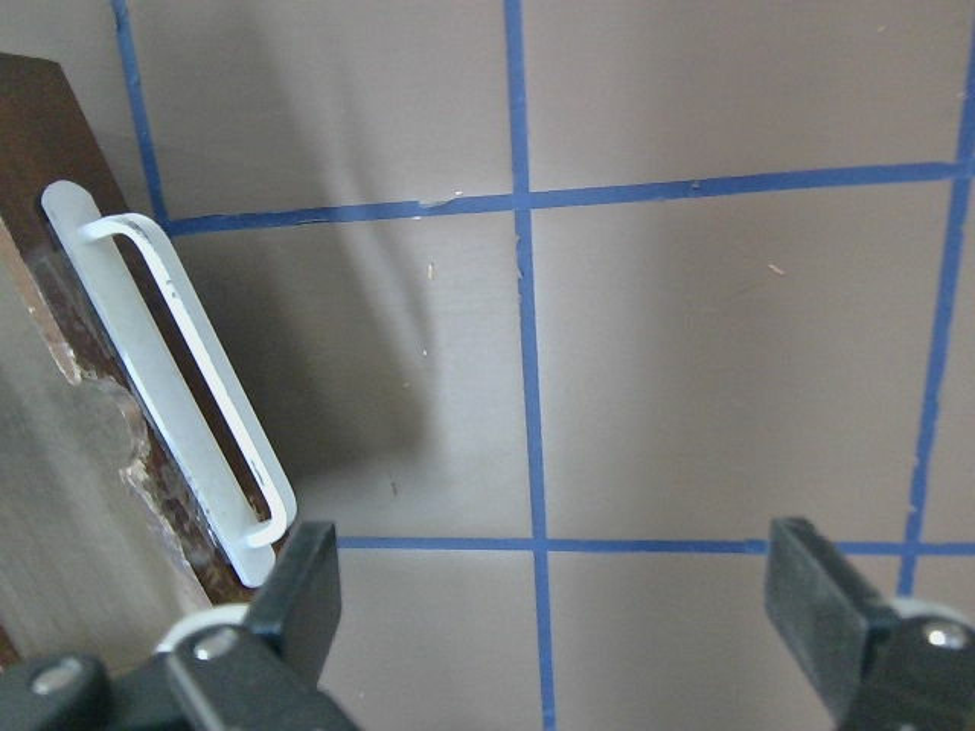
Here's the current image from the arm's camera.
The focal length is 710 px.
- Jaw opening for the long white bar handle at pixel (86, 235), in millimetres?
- That'd be about 40 millimetres.
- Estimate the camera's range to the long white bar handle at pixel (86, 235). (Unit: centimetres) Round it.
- Somewhere near 30 centimetres.
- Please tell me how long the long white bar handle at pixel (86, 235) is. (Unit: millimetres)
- I'd put the long white bar handle at pixel (86, 235) at 163 millimetres.
